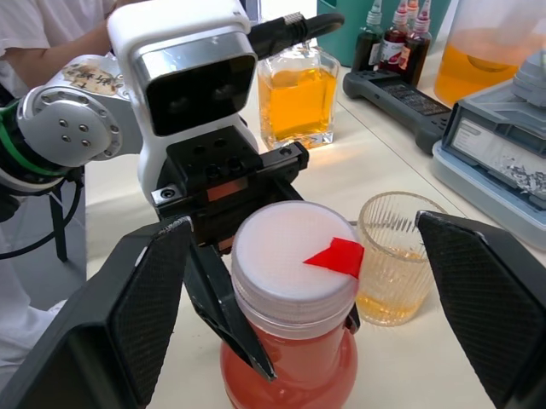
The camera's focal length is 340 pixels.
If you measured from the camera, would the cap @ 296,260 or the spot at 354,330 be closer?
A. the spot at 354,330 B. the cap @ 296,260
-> B.
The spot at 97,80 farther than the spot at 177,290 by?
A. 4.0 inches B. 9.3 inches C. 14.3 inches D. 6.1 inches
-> A.
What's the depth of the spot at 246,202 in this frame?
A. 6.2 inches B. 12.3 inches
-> A.
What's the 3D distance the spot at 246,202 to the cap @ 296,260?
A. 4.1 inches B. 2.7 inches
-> B.
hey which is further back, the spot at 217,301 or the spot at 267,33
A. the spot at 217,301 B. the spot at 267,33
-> B.
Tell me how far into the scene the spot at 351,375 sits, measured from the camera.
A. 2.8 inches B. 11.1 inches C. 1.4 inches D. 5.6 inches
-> D.
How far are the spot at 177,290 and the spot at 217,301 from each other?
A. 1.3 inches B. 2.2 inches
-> A.
